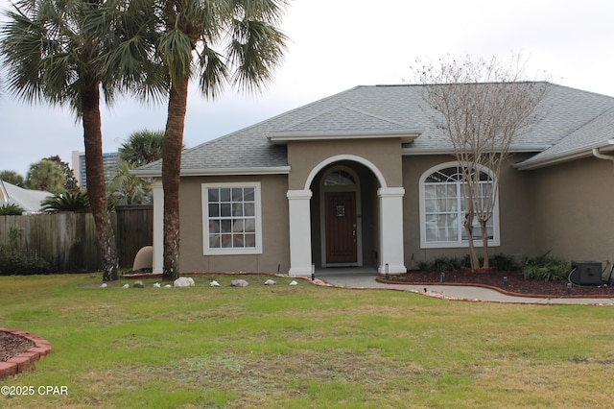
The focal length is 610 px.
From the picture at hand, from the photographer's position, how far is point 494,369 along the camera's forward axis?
5801 millimetres

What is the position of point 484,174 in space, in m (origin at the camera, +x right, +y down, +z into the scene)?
(4.71, -0.80, 16.27)

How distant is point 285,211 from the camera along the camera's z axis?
1555cm

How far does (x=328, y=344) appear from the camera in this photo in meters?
6.87

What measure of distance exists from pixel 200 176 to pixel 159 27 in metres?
3.80

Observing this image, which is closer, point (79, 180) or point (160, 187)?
point (160, 187)

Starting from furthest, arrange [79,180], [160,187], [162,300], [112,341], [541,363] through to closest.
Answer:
1. [79,180]
2. [160,187]
3. [162,300]
4. [112,341]
5. [541,363]

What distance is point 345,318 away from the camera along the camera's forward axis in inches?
334

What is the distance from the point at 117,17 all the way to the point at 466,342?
386 inches

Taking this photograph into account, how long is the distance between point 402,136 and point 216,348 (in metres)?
9.40

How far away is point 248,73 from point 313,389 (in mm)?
9762

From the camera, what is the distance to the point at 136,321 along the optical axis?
8609 mm

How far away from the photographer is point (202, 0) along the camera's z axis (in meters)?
12.1

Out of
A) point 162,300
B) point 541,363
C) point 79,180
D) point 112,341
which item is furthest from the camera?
point 79,180

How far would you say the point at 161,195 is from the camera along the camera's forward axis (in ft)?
51.5

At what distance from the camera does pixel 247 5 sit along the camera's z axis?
1272 cm

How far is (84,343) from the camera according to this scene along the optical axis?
7012 mm

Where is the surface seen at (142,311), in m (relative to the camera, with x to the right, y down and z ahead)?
(-2.53, 1.65, 9.41)

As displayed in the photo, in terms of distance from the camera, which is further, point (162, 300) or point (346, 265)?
point (346, 265)

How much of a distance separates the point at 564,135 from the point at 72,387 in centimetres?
1439

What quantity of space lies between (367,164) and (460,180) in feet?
8.95

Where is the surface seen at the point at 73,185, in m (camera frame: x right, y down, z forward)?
(-18.46, -1.48, 48.34)

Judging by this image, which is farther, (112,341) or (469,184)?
(469,184)
